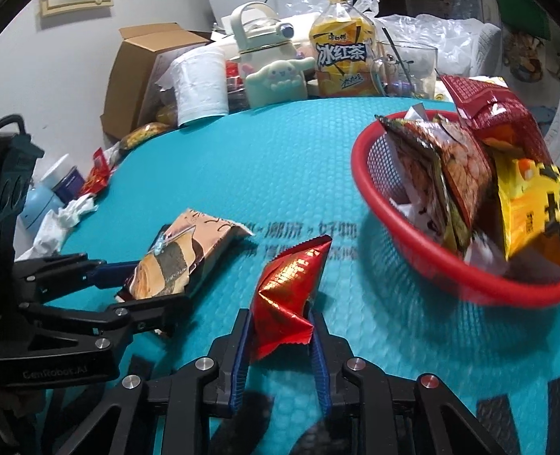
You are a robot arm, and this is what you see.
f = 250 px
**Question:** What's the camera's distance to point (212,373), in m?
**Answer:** 0.069 meters

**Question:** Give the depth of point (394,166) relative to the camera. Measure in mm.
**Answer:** 172 millimeters

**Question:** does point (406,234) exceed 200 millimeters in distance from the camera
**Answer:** no

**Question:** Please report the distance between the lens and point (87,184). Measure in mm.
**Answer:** 325 millimeters

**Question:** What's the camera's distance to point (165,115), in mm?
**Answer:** 429 millimeters

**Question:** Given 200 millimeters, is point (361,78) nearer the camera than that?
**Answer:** no

